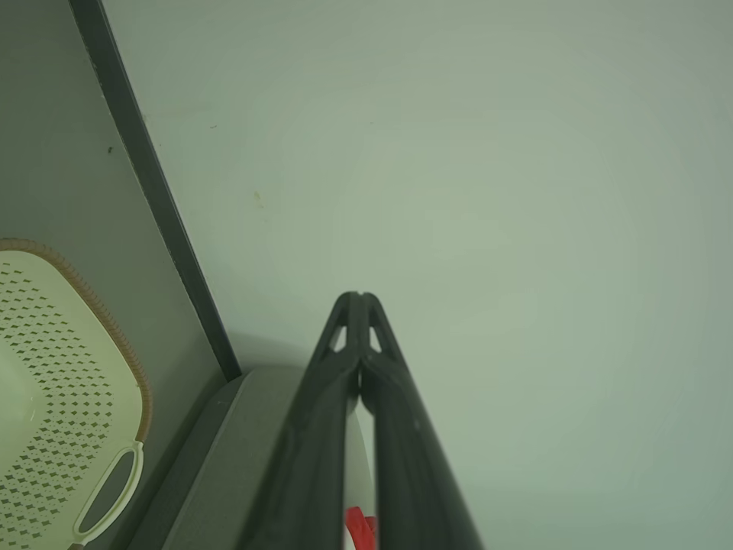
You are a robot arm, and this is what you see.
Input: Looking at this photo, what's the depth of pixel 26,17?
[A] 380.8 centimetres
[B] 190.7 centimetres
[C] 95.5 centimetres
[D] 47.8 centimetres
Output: [D] 47.8 centimetres
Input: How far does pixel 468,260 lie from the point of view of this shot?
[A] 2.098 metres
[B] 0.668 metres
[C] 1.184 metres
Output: [B] 0.668 metres
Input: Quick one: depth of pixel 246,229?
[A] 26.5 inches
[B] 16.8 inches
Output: [A] 26.5 inches
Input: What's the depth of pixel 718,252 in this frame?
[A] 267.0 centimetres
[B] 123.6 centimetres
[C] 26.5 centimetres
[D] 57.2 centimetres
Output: [D] 57.2 centimetres
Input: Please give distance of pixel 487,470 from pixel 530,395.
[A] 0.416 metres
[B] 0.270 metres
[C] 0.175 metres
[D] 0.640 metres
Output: [B] 0.270 metres
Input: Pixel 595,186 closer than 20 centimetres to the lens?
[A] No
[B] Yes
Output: [A] No
